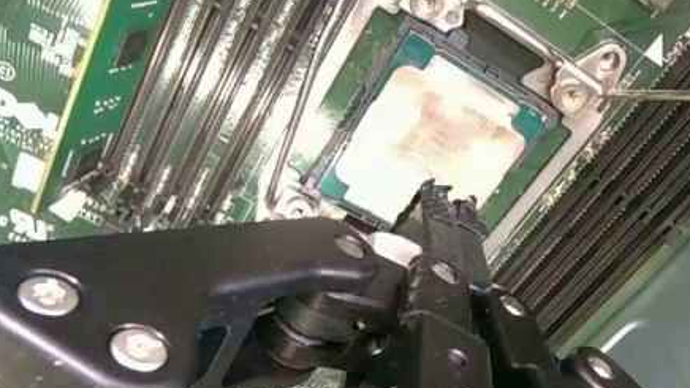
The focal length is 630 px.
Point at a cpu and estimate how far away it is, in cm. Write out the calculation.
Pixel: (437, 127)
Edge pixels: (388, 220), (478, 81)
Size in pixels = √((478 − 388)² + (220 − 81)²) = 166 px
Real size ≈ 4.8 cm
Depth = focal length × real size / size in pixels = 630 × 4.8 / 166 = 18.2 cm
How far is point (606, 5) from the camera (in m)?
0.16
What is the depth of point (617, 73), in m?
0.17
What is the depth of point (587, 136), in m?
0.18
